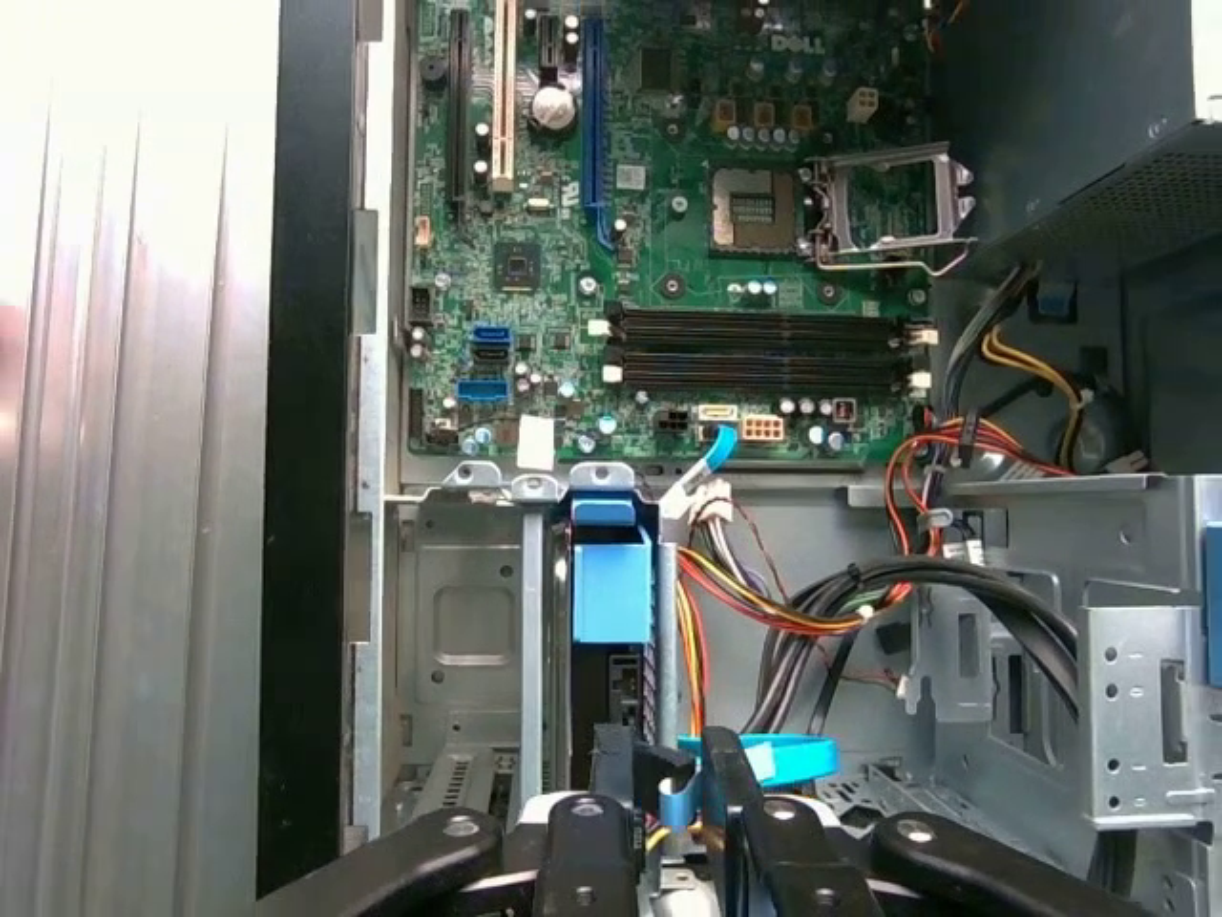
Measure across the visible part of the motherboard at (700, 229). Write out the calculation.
Real size ≈ 25.0 cm
Opposite edges: (408, 226), (947, 233)
Size in the image = √((947 − 408)² + (233 − 226)²) = 539 px
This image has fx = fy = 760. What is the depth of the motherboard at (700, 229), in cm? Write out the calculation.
Depth = focal length × real size / size in the image = 760 × 25.0 / 539 = 35.3 cm
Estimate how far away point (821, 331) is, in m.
0.360
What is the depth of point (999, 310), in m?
0.356
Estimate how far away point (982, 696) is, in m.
0.316
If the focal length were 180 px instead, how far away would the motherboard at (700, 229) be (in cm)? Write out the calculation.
Depth = focal length × real size / size in the image = 180 × 25.0 / 539 = 8.3 cm
